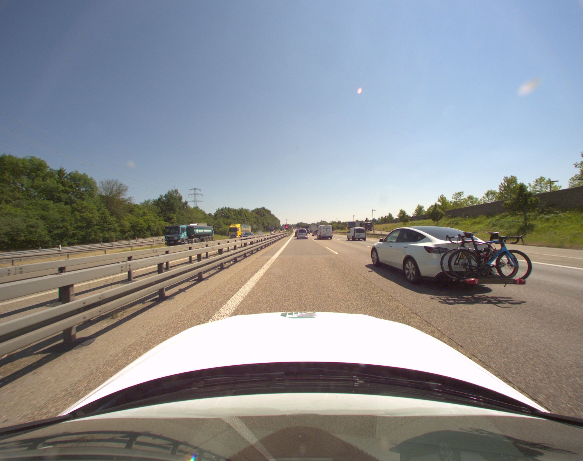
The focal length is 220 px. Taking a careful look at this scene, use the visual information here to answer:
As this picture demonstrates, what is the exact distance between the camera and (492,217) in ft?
112

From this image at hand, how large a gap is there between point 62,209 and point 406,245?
177 ft

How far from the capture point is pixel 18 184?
35.3m

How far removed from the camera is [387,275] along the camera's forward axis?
718 cm

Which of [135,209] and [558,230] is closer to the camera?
[558,230]

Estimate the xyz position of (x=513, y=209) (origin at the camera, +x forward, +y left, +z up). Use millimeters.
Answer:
(31137, -31150, 2813)

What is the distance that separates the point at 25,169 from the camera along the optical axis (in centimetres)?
3594

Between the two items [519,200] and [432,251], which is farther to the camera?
[519,200]

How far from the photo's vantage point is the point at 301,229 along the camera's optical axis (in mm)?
36081

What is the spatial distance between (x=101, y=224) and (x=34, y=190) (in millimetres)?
10589

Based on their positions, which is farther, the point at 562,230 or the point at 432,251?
the point at 562,230

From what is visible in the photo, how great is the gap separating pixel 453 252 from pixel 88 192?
58964 millimetres

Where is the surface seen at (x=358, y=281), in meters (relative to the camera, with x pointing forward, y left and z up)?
(6.43, -1.85, -1.52)

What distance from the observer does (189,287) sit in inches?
239

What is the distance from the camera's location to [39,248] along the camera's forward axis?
32.5m

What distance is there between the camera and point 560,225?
72.3 feet

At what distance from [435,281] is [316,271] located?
152 inches

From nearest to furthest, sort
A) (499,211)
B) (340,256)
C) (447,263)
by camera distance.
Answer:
(447,263), (340,256), (499,211)

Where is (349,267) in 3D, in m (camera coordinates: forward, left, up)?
(8.81, -2.19, -1.53)

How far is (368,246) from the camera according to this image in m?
19.5

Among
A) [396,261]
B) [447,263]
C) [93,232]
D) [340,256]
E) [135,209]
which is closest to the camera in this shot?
[447,263]

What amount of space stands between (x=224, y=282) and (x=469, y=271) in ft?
20.1

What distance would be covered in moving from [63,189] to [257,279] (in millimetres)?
51593
